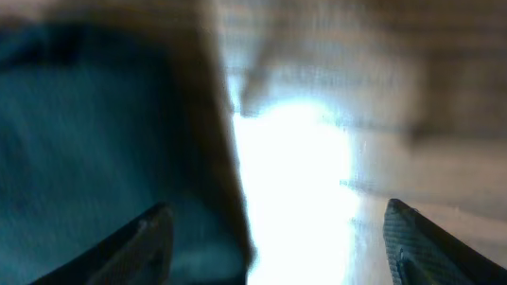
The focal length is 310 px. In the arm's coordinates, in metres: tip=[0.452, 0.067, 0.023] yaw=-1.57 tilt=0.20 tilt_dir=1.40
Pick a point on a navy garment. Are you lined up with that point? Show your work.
Navy garment: at (86, 149)
Going straight down, the gripper lands at: (292, 167)
Error right in the picture ≈ -0.082 m
Error up in the picture ≈ 0.008 m
Picture right, in the arm's axes = (cos(yaw), sin(yaw)) = (cos(-1.57), sin(-1.57)) = (0.001, -1.000)
Picture up, in the arm's axes = (-sin(yaw), cos(yaw)) = (1.000, 0.001)
Move = error right * picture right + error up * picture up = -0.082 * (0.001, -1.000) + 0.008 * (1.000, 0.001) = (0.008, 0.082) m
Goal = tip + move = (0.452, 0.067) + (0.008, 0.082) = (0.460, 0.149) m
Distance to move = sqrt(0.008^2 + 0.082^2) = 0.082 m
Lined up (within 0.02 m)? 0.082 >= 0.02, so no
